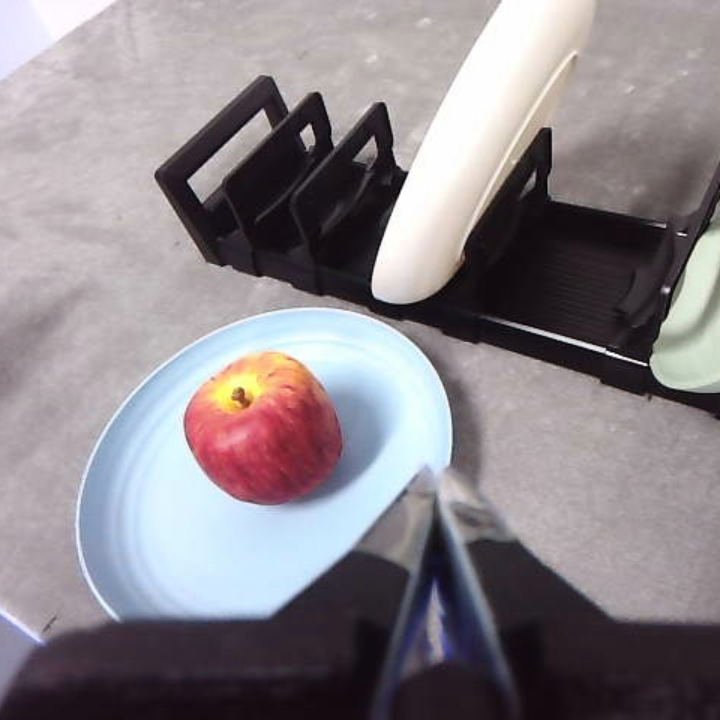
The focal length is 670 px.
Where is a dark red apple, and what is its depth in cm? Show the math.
Position in the image: (263, 428)
Edges: (222, 368), (306, 494)
Size in the image = √((306 - 222)² + (494 - 368)²) = 151 px
Real size ≈ 7.5 cm
Depth = focal length × real size / size in the image = 670 × 7.5 / 151 = 33.3 cm
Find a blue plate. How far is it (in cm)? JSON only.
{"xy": [156, 542], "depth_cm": 34.9}
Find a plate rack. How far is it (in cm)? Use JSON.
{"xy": [545, 287], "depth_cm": 41.1}
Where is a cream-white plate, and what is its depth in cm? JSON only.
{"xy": [485, 135], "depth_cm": 26.8}
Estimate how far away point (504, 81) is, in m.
0.261
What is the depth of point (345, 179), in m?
0.447
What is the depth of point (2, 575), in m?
0.360
